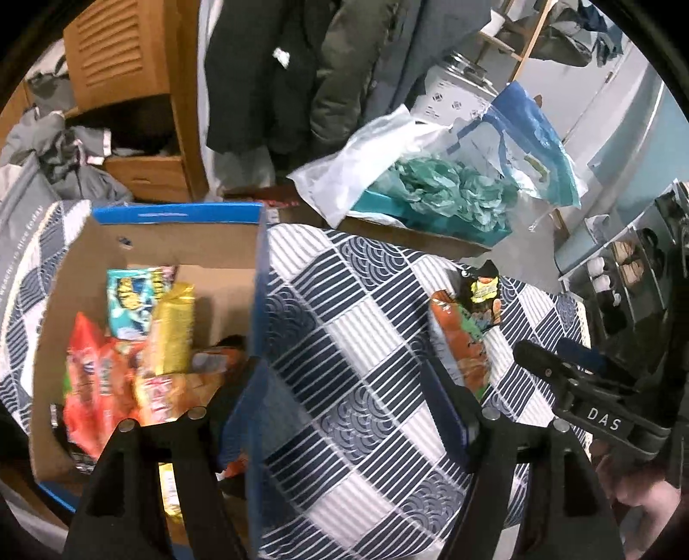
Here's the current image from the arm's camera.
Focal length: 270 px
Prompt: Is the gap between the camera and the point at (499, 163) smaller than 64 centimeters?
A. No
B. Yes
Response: B

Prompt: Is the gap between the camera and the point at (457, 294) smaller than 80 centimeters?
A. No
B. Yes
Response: B

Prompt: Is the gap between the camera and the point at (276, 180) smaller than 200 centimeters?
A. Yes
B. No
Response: A

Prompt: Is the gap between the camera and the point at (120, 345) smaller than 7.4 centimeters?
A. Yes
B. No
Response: B

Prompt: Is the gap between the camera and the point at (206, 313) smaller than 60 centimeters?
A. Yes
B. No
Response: A

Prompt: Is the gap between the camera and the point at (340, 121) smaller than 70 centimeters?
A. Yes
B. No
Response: A

